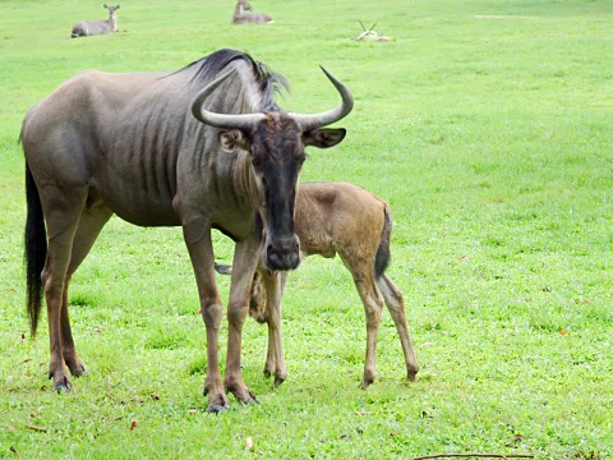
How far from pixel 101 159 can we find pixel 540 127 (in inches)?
444

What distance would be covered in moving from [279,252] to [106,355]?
2.43m

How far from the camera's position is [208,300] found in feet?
23.8

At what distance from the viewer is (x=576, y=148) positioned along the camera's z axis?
1584cm

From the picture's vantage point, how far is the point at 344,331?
881cm

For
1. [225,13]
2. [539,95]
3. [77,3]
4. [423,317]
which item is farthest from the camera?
[77,3]

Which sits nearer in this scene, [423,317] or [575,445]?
[575,445]

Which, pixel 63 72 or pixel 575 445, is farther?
pixel 63 72

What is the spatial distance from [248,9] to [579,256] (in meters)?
31.7

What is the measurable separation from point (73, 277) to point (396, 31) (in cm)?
2290

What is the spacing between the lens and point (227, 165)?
7.03 m

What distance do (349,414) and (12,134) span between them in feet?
44.9

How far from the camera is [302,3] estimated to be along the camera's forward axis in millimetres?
46812

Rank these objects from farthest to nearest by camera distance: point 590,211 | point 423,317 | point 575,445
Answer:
point 590,211 > point 423,317 > point 575,445

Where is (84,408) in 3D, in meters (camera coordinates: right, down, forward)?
(-1.42, 1.14, 7.16)

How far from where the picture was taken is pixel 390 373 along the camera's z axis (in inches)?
306

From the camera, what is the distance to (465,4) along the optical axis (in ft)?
136

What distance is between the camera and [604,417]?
6483mm

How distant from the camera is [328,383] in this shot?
24.4 ft

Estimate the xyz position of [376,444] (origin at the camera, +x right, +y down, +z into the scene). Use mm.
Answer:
(385, 1184, 6209)

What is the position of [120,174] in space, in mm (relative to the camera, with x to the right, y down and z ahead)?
(-1275, -381, 7684)

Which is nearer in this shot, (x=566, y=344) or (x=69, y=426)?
(x=69, y=426)

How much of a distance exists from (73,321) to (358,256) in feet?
9.84
